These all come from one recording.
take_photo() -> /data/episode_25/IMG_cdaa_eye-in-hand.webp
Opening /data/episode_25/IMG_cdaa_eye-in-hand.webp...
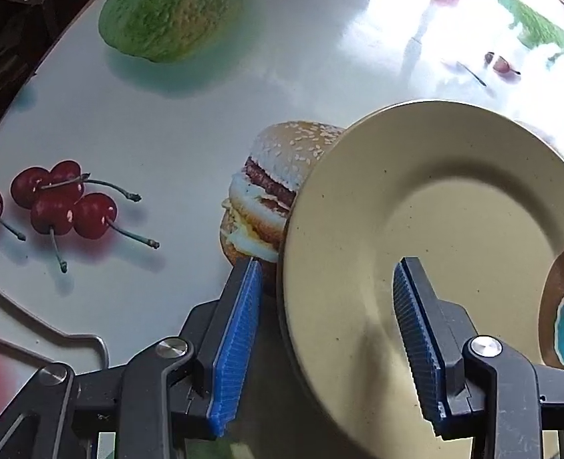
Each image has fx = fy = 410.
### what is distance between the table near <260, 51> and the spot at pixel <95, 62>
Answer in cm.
8.0

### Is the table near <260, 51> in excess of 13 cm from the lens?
Yes

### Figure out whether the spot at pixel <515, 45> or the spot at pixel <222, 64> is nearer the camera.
spot at pixel <222, 64>

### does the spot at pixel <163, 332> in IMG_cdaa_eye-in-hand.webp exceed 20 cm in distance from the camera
No

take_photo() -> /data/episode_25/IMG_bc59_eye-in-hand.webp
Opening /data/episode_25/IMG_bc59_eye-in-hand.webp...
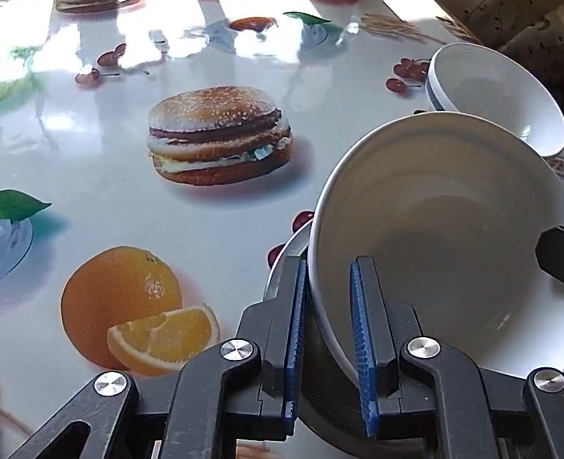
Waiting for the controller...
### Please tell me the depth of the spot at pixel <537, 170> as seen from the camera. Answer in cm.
14.0

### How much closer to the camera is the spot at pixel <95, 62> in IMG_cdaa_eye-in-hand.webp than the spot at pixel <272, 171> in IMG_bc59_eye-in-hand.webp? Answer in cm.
8.3

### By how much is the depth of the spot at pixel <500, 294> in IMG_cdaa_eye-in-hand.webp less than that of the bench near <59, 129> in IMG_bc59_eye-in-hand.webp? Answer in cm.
9.8

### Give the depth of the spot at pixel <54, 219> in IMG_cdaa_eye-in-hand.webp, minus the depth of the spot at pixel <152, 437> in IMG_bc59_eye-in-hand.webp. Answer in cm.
6.9

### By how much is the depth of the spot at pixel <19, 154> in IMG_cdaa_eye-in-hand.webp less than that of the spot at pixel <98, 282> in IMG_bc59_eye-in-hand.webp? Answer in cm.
5.1

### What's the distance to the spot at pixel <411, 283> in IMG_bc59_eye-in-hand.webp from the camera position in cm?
15.8

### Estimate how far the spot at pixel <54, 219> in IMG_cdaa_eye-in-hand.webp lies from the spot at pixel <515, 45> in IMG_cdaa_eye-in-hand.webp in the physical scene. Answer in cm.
29.0

